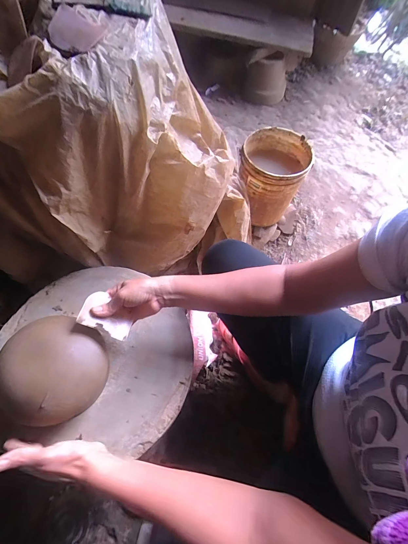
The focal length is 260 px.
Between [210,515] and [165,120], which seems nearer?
[210,515]

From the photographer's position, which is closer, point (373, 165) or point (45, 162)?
point (45, 162)

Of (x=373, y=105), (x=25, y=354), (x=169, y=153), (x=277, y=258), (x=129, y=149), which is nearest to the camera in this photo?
(x=25, y=354)

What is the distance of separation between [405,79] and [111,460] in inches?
69.58

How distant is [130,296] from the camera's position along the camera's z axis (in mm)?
394

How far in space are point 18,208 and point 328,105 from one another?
1.201 meters

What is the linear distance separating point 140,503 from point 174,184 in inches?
17.99

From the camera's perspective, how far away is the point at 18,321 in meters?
0.497

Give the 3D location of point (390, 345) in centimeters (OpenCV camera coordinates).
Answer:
(17.9, 7.0, 24.9)

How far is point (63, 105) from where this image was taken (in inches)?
12.61

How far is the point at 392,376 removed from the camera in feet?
0.752

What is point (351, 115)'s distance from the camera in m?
1.080

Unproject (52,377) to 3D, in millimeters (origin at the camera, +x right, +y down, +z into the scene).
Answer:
(-205, 142, 352)

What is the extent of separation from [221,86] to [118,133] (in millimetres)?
894

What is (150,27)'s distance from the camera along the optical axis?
0.366m

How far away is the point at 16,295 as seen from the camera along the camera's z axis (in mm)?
623

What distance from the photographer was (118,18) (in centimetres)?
34.3

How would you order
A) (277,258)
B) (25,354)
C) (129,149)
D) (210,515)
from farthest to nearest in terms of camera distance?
(277,258), (129,149), (25,354), (210,515)

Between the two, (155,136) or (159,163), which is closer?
(155,136)

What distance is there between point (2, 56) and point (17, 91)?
3.92 inches

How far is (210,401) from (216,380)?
56 millimetres

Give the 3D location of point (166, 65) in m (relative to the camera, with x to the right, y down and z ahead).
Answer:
(-0.058, -0.315, 0.398)

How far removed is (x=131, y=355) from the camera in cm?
47.4
